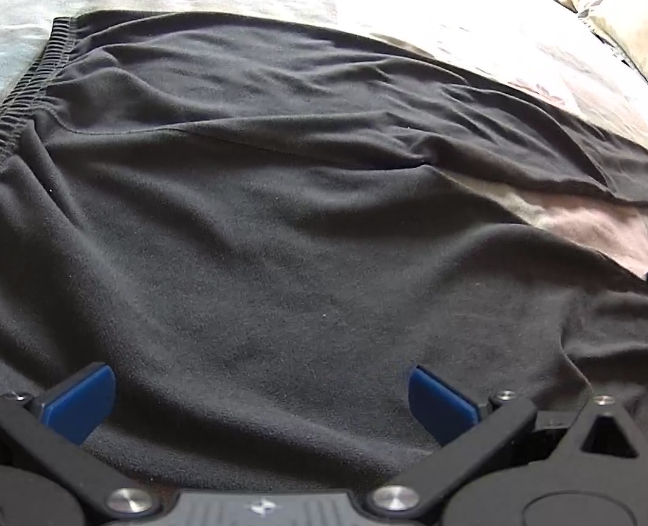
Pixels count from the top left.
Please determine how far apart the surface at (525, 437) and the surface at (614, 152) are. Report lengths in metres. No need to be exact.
0.52 metres
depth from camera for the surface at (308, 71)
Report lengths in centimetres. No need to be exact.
32 centimetres
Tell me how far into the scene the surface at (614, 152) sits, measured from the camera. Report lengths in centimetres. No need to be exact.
46 centimetres
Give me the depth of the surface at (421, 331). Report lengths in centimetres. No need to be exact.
22 centimetres
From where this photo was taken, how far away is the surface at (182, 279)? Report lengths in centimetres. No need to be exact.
20 centimetres
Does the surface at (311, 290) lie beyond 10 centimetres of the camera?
yep
